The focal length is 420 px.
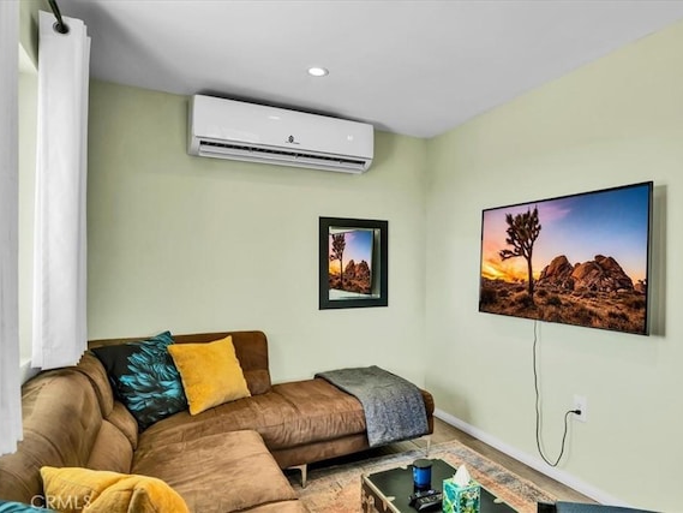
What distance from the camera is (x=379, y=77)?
2.72m

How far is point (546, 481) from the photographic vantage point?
2.62 metres

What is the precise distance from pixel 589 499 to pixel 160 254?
10.4ft

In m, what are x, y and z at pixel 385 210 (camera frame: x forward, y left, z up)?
(3.81, -0.41, 0.42)

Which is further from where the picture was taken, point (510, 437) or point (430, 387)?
point (430, 387)

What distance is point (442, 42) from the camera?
7.52 ft

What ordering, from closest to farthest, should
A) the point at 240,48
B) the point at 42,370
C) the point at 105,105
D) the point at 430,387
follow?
the point at 42,370
the point at 240,48
the point at 105,105
the point at 430,387

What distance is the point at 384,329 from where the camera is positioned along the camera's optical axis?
3.78m

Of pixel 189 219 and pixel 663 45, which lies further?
pixel 189 219

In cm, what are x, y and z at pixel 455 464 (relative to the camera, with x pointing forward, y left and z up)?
(282, -77, -141)

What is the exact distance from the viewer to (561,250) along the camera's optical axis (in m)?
2.51

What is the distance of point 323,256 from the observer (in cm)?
353

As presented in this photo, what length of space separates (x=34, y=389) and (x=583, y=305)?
8.98 feet

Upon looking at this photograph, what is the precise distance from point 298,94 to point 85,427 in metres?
2.36

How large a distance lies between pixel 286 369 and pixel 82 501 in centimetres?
237

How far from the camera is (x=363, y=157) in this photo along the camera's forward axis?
3.38 m

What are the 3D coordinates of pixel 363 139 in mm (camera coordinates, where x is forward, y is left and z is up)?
(3365, -176, 937)

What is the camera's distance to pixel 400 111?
129 inches

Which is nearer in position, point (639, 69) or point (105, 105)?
point (639, 69)

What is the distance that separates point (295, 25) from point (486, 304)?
2.25 meters

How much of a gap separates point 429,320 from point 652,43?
2577 mm

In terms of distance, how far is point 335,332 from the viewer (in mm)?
3574

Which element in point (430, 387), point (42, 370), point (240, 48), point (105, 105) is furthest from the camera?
point (430, 387)
